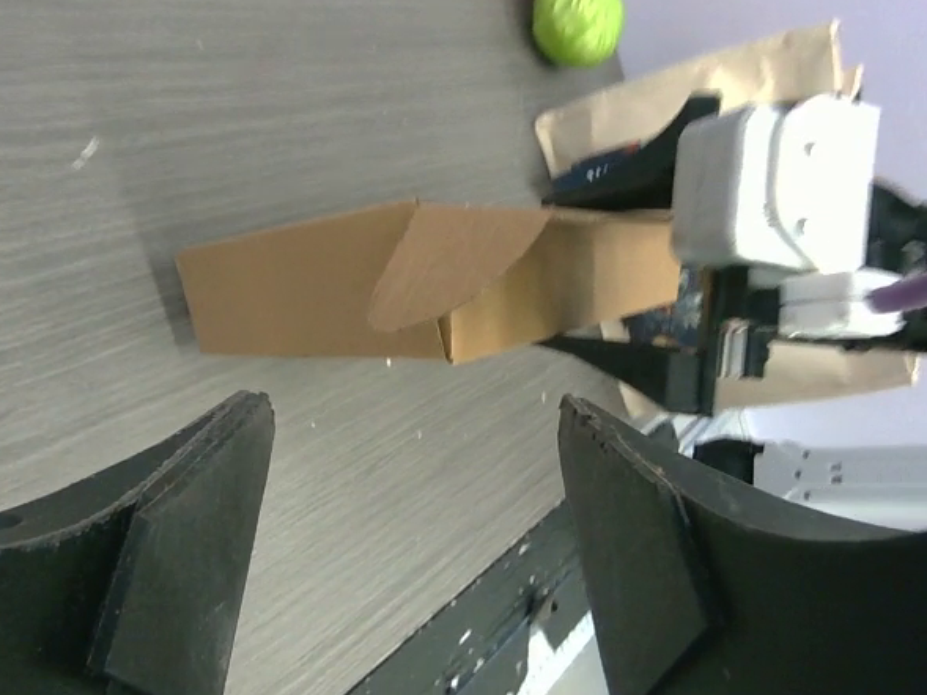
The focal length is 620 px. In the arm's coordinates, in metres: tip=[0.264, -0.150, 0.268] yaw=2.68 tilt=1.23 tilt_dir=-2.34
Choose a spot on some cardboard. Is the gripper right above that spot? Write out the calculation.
Cardboard: at (406, 279)
Going straight down, the gripper lands at: (119, 447)
Error right in the picture ≈ 0.037 m
Error up in the picture ≈ 0.053 m
Picture right, in the arm's axes = (cos(yaw), sin(yaw)) = (cos(2.68), sin(2.68)) = (-0.895, 0.445)
Picture up, in the arm's axes = (-sin(yaw), cos(yaw)) = (-0.445, -0.895)
Move = error right × picture right + error up × picture up = 0.037 × (-0.895, 0.445) + 0.053 × (-0.445, -0.895) = (-0.057, -0.031) m
Goal = tip + move = (0.264, -0.150) + (-0.057, -0.031) = (0.207, -0.181) m
Length of the move = √((-0.057)² + (-0.031)²) = 0.065 m
Lined up (within 0.02 m)? 0.065 ≥ 0.02, so no
